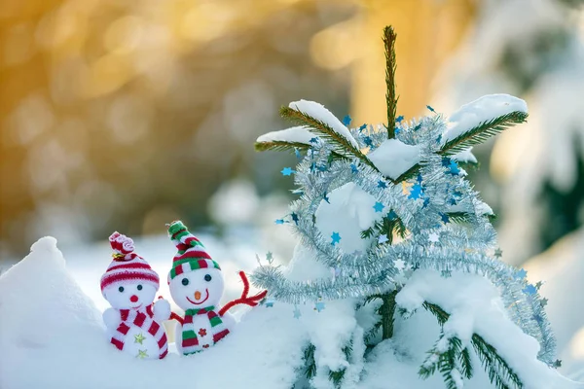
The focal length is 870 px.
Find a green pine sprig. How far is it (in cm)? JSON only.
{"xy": [390, 79], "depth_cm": 88.1}
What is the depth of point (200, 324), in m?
0.91
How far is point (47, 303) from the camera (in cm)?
89.1
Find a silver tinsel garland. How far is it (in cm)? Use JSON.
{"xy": [418, 223], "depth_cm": 86.8}
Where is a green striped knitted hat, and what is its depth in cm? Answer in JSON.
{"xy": [188, 252], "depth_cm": 93.1}
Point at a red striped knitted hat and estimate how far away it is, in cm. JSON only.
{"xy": [127, 265], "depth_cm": 91.3}
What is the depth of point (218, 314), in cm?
92.7
